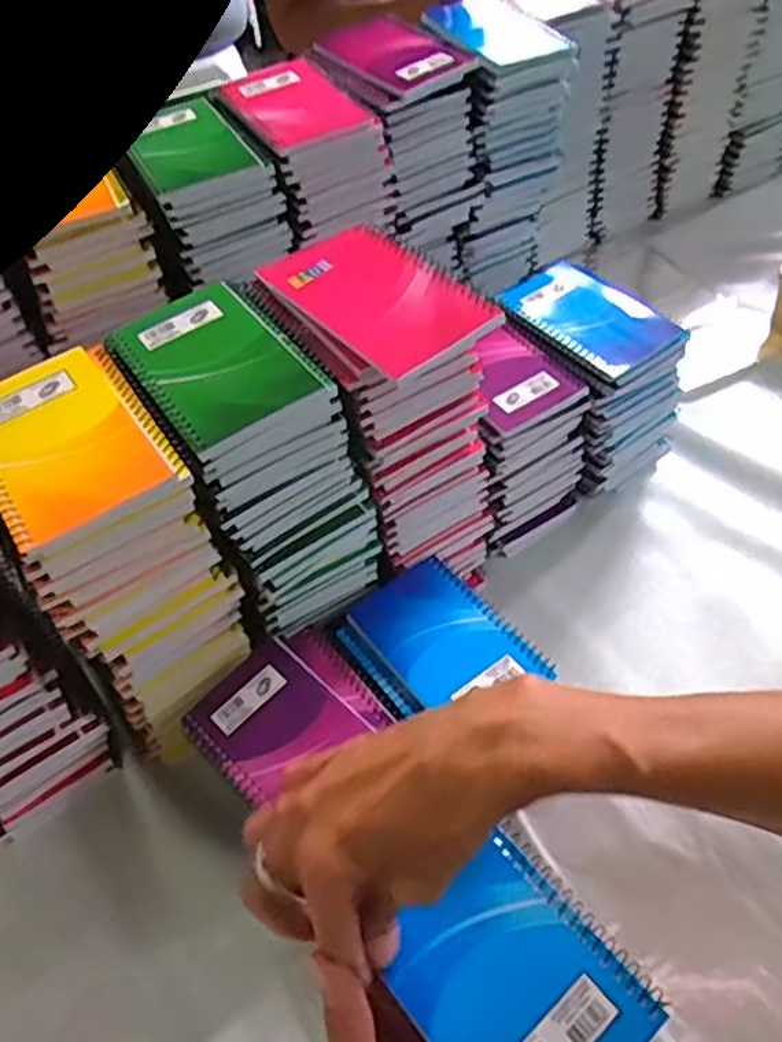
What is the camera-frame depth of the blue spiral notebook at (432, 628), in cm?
54.3
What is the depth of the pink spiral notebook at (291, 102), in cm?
63.3
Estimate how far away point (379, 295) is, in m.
0.48
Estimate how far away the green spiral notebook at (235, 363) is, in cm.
45.6
